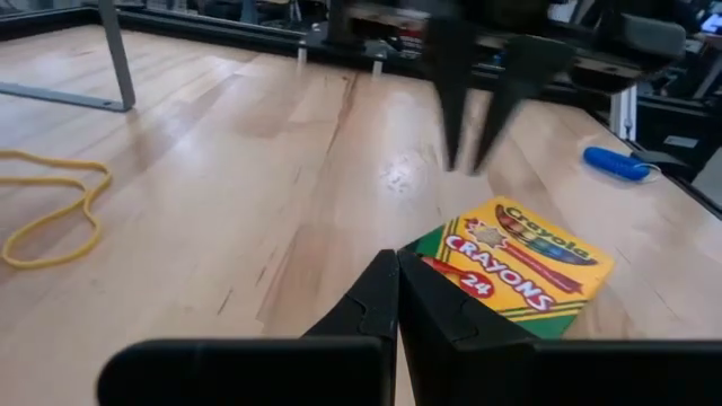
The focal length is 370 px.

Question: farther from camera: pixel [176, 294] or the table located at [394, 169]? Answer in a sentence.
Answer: From the camera's viewpoint, the farther of pixel [176, 294] and the table located at [394, 169] is the table located at [394, 169].

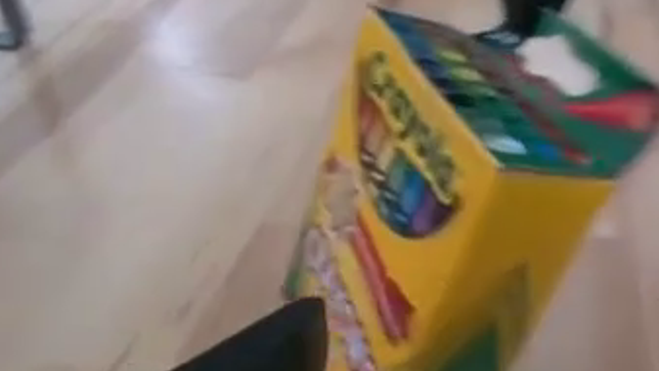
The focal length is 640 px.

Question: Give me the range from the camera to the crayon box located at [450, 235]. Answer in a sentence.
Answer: The camera sees the crayon box located at [450, 235] at a depth of 11.2 cm.

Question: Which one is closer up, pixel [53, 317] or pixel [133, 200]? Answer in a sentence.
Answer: Comparing pixel [53, 317] and pixel [133, 200], the smaller distance from the camera belongs to pixel [53, 317].

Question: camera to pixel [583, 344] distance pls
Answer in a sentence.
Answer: Pixel [583, 344] is at a depth of 19.1 cm.

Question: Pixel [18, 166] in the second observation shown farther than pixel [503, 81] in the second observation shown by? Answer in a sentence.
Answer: The front-to-back separation from pixel [503, 81] in the second observation shown back to pixel [18, 166] in the second observation shown is 16.1 cm.

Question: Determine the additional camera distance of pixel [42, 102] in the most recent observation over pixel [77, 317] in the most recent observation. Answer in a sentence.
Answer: The depth gap between pixel [77, 317] in the most recent observation and the farther pixel [42, 102] in the most recent observation is 11.1 cm.

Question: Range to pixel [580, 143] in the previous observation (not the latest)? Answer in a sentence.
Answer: Pixel [580, 143] in the previous observation (not the latest) sits 40.8 cm from the camera.

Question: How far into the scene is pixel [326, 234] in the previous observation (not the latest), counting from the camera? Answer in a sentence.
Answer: Pixel [326, 234] in the previous observation (not the latest) lies at roughly 21.5 cm from the camera.

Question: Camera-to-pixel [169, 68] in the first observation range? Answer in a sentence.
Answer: The distance from the camera to pixel [169, 68] in the first observation is 41.5 cm.

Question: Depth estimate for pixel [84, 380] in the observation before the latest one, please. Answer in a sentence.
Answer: The estimated depth of pixel [84, 380] in the observation before the latest one from the camera is 12.9 cm.

